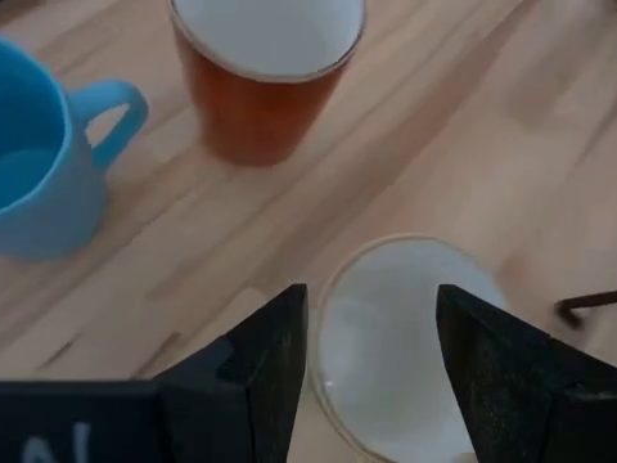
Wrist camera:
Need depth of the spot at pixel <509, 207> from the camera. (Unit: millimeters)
I'd say 334 mm.
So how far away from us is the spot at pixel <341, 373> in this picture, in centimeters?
15.6 cm or so.
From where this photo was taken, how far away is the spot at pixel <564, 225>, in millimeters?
About 340 mm from the camera.
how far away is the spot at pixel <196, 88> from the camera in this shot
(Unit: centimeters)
22.0 cm, roughly.
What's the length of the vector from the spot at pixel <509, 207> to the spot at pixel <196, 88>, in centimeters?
Estimated: 25.8 cm.
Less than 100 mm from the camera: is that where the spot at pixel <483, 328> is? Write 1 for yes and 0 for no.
1
